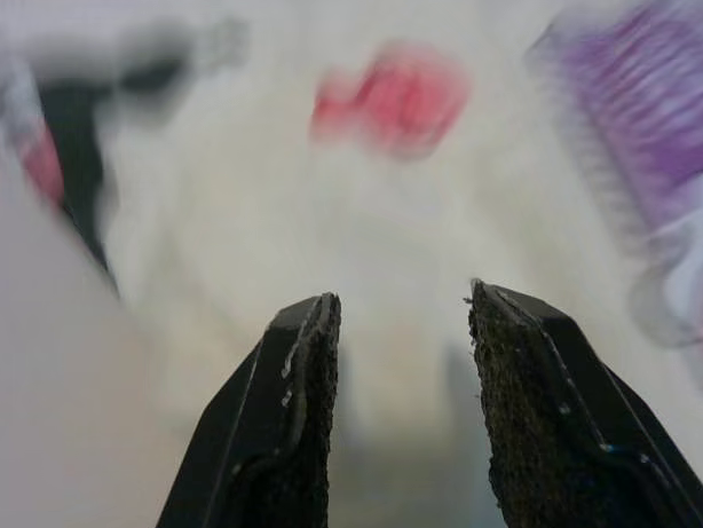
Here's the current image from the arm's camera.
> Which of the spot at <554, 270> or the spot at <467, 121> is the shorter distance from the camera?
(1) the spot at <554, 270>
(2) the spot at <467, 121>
(1) the spot at <554, 270>
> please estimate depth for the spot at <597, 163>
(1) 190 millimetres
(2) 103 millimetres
(1) 190 millimetres
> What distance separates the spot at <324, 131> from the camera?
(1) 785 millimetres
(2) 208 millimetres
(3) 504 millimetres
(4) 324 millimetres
(2) 208 millimetres
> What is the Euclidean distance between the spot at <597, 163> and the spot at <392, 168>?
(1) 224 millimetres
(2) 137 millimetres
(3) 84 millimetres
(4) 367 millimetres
(3) 84 millimetres
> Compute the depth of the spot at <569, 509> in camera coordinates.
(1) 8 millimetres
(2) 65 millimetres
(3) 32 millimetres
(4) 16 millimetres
(2) 65 millimetres
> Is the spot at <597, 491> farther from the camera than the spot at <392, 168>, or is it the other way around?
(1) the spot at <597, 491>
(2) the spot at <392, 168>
(2) the spot at <392, 168>
